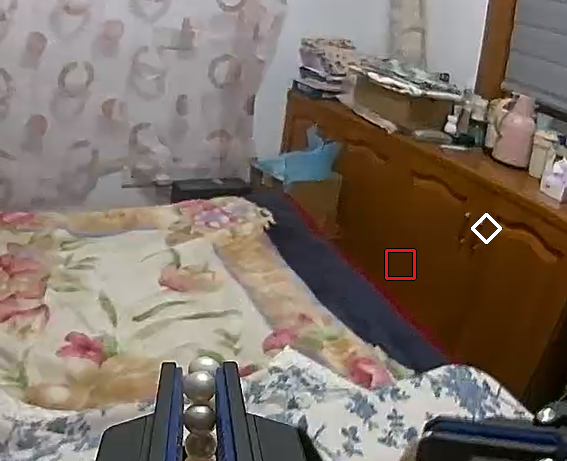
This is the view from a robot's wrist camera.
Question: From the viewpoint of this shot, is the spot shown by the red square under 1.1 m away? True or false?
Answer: False

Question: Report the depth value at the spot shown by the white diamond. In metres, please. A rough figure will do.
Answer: 1.6

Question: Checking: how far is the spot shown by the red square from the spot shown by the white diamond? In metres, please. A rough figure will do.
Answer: 0.4

